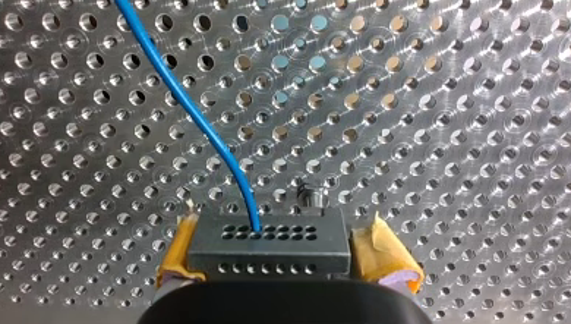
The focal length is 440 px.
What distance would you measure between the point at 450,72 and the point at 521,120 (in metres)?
0.051

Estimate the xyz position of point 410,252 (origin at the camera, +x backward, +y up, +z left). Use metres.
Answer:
(-0.288, -0.059, -0.082)

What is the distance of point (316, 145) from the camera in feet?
0.843

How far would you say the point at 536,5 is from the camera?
0.727 feet

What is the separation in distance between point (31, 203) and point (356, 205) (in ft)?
0.676

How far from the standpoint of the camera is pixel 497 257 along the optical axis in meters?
0.287

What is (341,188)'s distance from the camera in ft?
0.879

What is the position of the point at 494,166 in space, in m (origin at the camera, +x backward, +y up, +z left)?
(-0.259, -0.003, -0.121)

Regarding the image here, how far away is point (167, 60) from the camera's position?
0.242 metres

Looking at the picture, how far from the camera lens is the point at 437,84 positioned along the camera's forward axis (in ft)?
0.786

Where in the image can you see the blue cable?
(186,98)

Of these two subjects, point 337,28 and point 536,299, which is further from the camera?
point 536,299

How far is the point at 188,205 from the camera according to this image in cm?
27.7

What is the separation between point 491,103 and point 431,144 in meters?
0.037

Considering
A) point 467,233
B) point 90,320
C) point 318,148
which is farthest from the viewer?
point 90,320

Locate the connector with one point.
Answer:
[271, 242]

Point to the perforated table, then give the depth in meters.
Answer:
[442, 93], 0.242 meters

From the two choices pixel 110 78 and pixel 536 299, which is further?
pixel 536 299

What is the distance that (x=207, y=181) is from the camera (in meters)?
0.269

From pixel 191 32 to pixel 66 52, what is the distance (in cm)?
7.0
